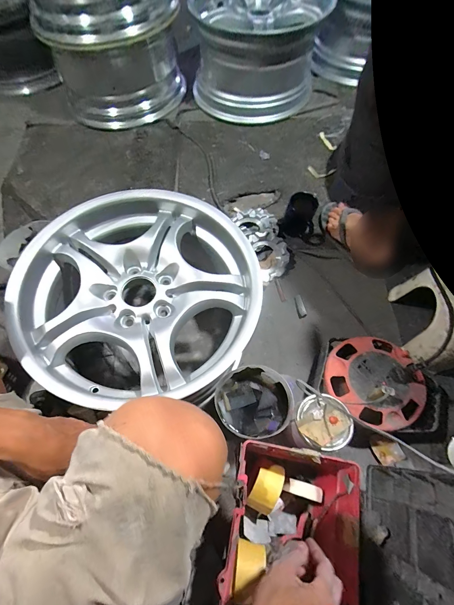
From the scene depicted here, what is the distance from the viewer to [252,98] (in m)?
1.25

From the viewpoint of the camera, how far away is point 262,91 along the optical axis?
4.071 ft

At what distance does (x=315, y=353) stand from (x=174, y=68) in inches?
47.41

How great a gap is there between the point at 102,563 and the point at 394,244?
88.3 centimetres

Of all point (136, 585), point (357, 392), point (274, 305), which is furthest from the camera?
point (274, 305)

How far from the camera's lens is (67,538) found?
0.15m

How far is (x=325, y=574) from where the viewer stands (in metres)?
0.30

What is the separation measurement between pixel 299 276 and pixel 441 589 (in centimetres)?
64.3

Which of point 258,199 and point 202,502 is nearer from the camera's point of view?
point 202,502

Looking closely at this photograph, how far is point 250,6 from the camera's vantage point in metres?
1.19

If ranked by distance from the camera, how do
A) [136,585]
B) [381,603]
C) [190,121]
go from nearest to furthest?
1. [136,585]
2. [381,603]
3. [190,121]

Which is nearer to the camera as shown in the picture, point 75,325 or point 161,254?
point 75,325

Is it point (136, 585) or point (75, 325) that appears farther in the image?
point (75, 325)

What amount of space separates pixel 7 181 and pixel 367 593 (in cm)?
141.8

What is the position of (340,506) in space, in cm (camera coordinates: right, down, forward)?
(19.0, 35.0, 44.0)

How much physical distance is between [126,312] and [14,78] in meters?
1.36

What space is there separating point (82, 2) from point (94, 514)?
1.32 m

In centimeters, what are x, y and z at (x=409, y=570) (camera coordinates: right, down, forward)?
(23.0, 34.1, 32.4)

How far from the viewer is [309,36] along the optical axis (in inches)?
43.86

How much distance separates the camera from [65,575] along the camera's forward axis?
0.466 ft

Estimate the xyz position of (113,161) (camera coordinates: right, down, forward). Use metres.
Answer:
(-0.390, -0.454, 0.984)

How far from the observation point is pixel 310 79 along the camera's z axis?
1.18 metres

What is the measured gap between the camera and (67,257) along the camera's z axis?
21.38 inches
